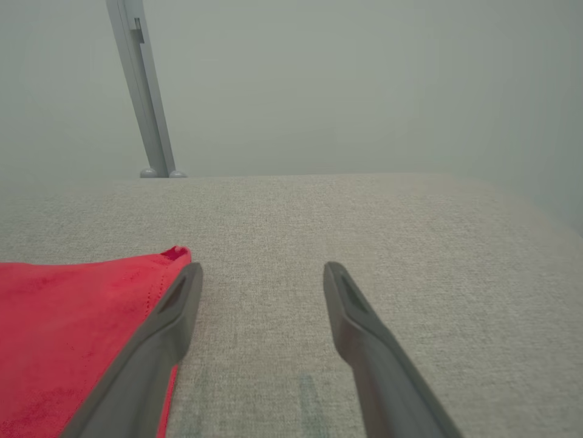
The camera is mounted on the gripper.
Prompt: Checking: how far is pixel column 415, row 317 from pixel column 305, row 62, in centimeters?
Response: 47.8 centimeters

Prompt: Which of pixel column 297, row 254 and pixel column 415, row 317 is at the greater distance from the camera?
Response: pixel column 297, row 254

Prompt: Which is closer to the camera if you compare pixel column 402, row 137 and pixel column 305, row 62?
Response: pixel column 305, row 62

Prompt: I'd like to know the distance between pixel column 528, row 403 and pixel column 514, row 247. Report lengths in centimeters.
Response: 13.9 centimeters

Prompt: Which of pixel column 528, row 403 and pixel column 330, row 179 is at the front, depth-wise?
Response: pixel column 528, row 403

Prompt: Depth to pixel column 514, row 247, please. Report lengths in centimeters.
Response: 24.8 centimeters

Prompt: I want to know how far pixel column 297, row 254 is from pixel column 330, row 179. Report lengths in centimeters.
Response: 15.9 centimeters

